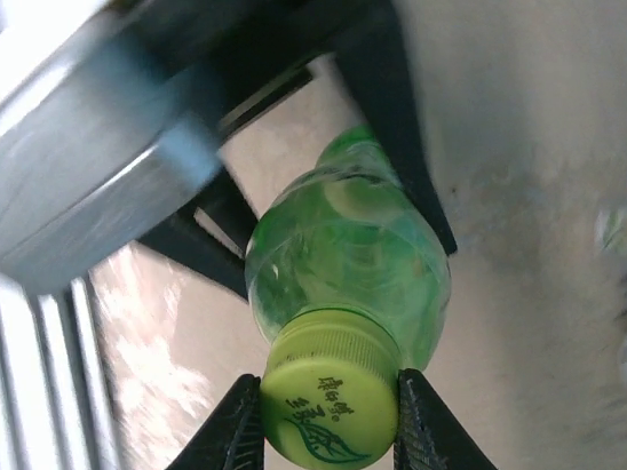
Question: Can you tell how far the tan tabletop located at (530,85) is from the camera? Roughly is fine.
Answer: 33 cm

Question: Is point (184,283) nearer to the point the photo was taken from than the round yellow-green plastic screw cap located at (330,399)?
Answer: No

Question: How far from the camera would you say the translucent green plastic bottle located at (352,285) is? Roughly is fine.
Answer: 11 cm

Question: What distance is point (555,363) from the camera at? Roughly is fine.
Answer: 32 cm

